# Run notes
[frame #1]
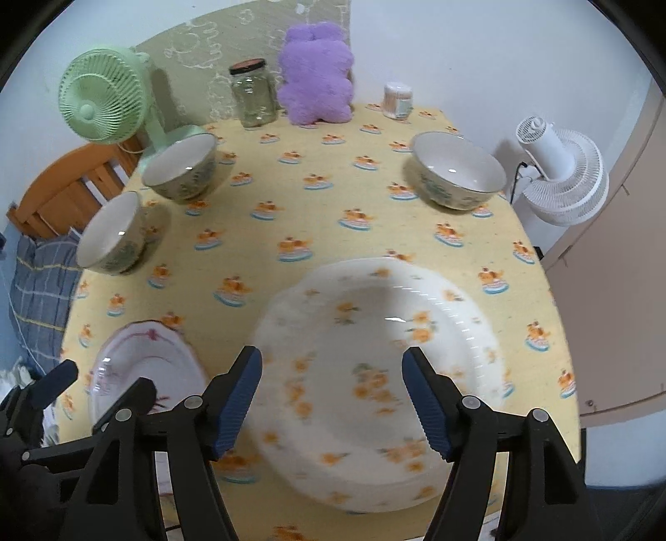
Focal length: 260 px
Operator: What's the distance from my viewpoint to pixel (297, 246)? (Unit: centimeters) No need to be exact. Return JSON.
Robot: {"answer_cm": 28}
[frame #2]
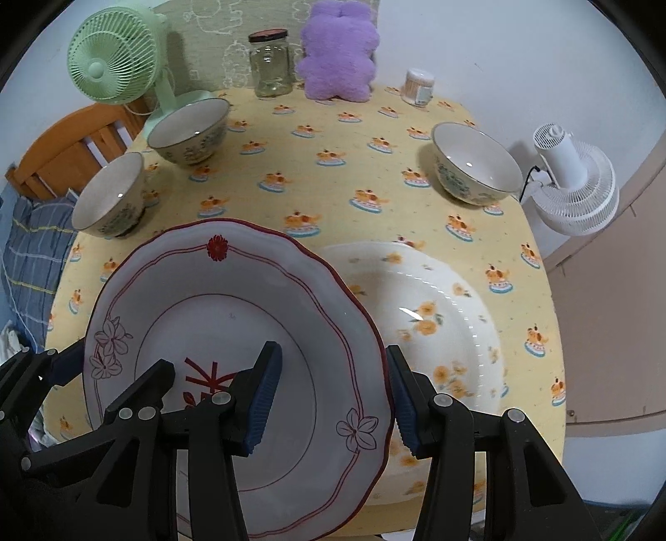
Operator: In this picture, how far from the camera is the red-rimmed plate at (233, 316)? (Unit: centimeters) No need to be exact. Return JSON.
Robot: {"answer_cm": 13}
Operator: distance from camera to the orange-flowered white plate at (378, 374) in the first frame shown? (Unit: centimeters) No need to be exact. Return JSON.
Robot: {"answer_cm": 20}
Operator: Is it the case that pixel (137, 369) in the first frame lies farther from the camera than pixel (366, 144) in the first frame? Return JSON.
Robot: {"answer": false}
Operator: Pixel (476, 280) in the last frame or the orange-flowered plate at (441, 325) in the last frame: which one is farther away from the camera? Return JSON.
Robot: {"answer": "pixel (476, 280) in the last frame"}
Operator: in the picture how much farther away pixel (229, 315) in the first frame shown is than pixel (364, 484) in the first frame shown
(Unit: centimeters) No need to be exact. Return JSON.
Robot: {"answer_cm": 11}
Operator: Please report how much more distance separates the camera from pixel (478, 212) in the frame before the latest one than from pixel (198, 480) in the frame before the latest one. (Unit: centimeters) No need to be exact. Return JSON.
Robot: {"answer_cm": 26}
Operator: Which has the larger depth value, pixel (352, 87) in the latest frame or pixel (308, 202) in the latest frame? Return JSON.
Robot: {"answer": "pixel (352, 87) in the latest frame"}
